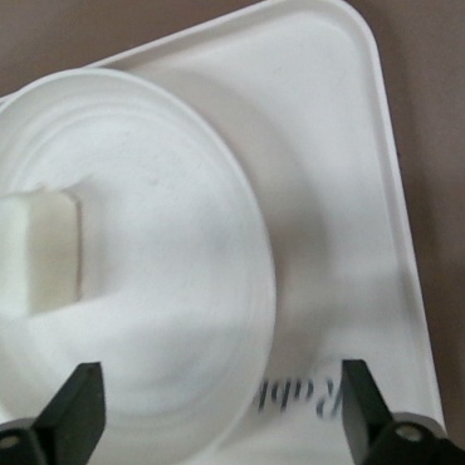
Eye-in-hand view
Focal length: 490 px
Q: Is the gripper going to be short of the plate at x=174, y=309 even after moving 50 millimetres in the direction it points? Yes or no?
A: yes
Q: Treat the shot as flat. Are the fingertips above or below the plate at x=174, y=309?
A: below
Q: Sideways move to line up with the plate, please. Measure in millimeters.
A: left: 29 millimetres
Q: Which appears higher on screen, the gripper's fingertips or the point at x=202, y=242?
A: the point at x=202, y=242
